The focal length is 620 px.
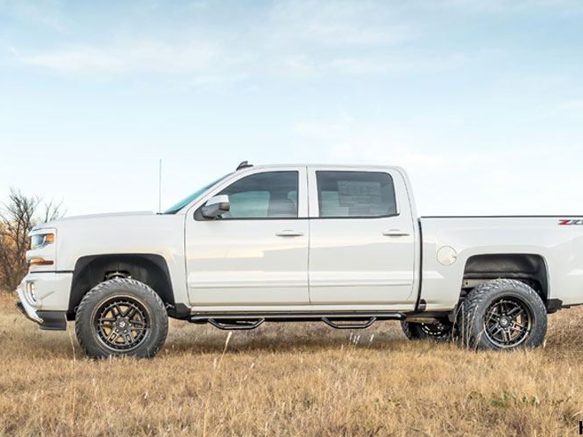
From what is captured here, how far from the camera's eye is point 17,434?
11.8 ft

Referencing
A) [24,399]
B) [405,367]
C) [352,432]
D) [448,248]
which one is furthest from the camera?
[448,248]

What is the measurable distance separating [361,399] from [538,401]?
1166mm

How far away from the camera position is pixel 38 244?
666 centimetres

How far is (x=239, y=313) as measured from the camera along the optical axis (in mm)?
6888

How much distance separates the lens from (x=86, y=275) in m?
6.88

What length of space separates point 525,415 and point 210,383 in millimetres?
2364

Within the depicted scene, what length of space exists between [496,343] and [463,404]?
3548mm

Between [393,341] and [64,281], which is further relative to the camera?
[393,341]

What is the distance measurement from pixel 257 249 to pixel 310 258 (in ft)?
1.91

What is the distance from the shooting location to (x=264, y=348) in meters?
7.75

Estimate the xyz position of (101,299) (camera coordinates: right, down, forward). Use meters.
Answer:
(-2.02, 0.86, 6.46)

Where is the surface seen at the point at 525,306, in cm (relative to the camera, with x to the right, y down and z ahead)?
(274, 103, 755)

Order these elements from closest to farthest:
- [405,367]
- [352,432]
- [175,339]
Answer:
[352,432], [405,367], [175,339]

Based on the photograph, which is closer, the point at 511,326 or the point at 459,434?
the point at 459,434

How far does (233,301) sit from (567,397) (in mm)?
3572

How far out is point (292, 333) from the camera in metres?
9.82

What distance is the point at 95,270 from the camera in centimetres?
696

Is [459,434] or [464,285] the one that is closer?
[459,434]

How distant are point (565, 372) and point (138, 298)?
4.12 metres

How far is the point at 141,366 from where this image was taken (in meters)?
5.89

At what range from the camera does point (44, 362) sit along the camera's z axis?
619cm

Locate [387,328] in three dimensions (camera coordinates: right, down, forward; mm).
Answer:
(1722, 1988, 11405)
